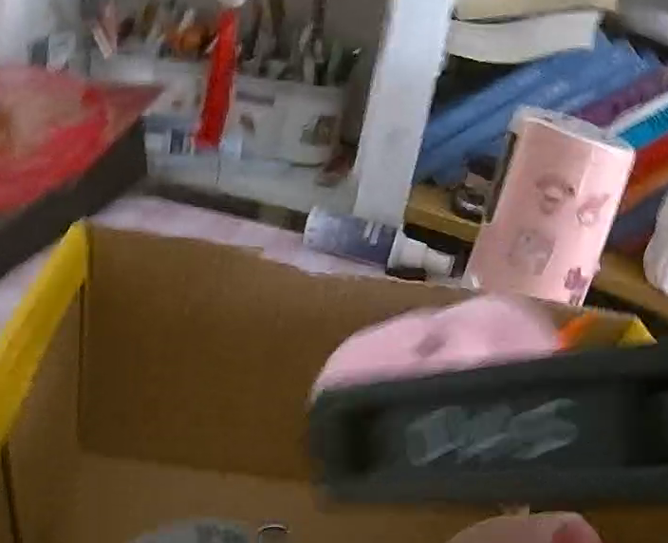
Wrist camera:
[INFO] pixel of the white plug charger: no white plug charger visible
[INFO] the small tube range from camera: 55.9 centimeters
